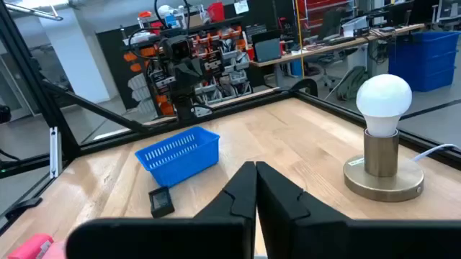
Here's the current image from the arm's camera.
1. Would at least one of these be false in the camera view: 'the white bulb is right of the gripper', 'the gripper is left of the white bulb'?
no
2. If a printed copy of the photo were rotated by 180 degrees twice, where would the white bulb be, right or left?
right
